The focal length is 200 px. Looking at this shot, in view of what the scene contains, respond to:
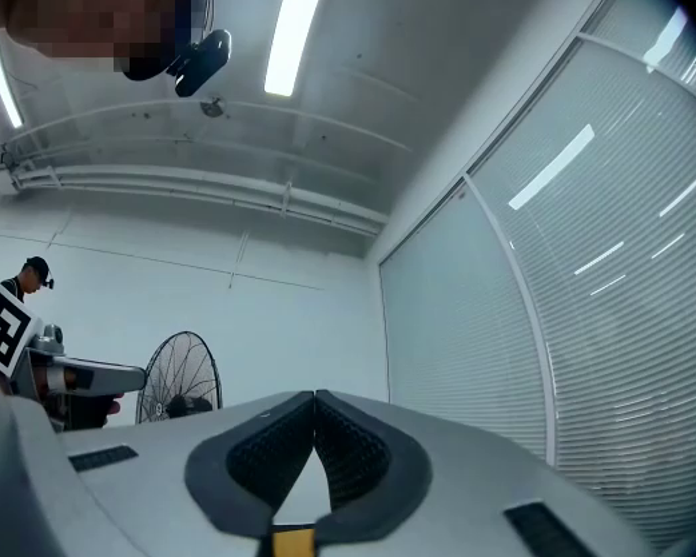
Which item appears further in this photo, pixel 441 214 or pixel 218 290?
pixel 218 290

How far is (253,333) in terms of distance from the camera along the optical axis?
1.532m

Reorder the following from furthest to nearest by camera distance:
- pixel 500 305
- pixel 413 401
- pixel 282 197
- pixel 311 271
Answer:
pixel 311 271
pixel 282 197
pixel 413 401
pixel 500 305

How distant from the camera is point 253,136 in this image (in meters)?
2.121

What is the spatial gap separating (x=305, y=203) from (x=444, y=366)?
1.788 meters

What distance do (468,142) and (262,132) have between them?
2263 mm

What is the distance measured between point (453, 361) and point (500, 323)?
340mm

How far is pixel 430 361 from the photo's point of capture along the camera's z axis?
3.944 ft

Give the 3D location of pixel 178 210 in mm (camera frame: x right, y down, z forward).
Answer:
(-2002, -871, 1869)

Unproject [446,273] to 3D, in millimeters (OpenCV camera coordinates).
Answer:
(631, -38, 1254)

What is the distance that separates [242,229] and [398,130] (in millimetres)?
2095

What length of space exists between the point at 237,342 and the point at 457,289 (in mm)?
1643

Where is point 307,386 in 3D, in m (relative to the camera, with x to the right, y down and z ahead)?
(-0.303, 0.868, 1.461)

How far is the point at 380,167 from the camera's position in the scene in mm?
2463

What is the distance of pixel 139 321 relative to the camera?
115.5 centimetres

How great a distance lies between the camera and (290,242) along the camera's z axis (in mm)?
2219

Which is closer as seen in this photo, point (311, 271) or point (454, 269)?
point (454, 269)

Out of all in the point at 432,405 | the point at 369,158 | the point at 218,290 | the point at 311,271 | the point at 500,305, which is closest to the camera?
the point at 500,305

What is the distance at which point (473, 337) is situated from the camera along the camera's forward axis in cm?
97.7

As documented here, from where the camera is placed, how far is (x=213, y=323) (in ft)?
4.702

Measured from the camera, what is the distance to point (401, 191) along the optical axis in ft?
6.239

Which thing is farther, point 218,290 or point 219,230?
point 219,230

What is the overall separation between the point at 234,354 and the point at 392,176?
2.335 meters
